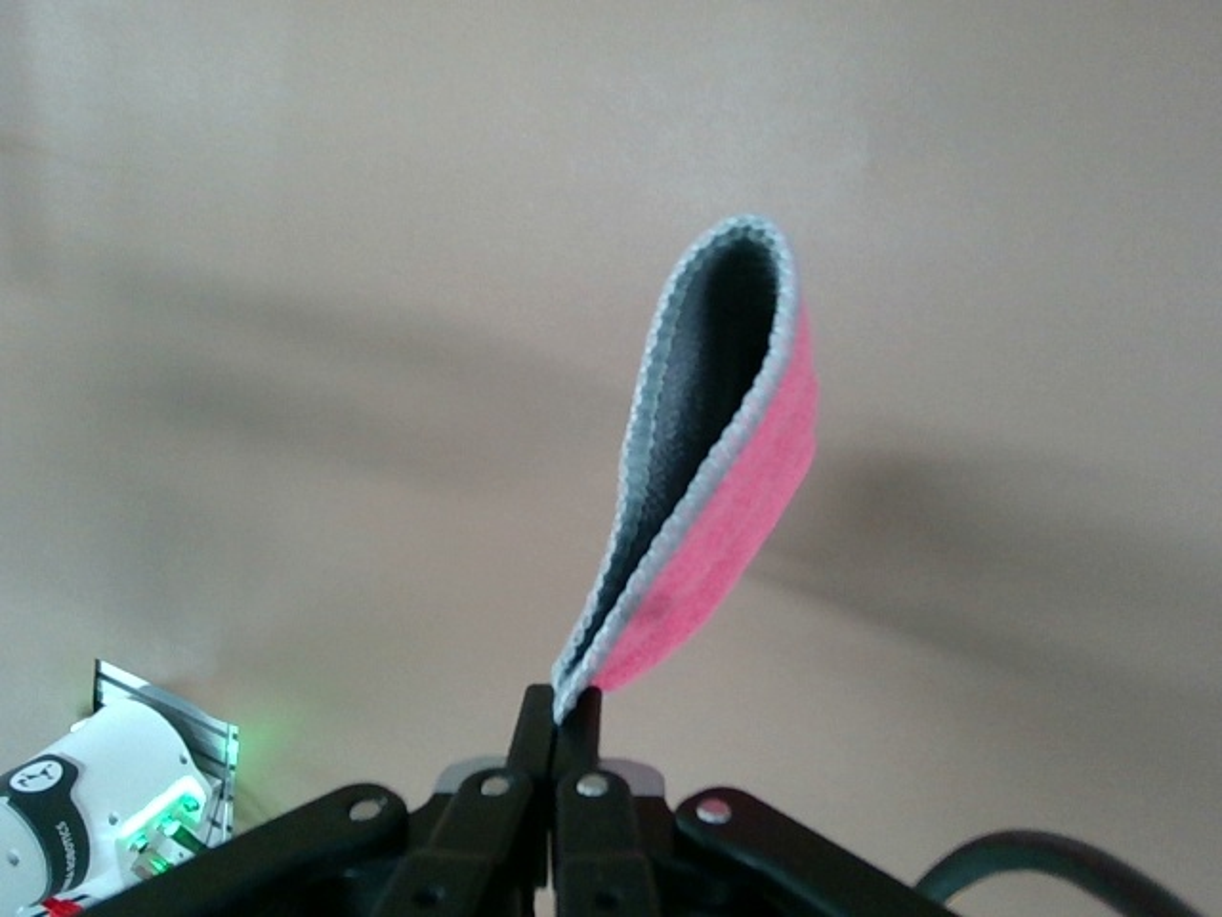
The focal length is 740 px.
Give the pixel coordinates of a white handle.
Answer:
Not in frame.
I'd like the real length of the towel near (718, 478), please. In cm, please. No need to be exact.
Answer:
10 centimetres.
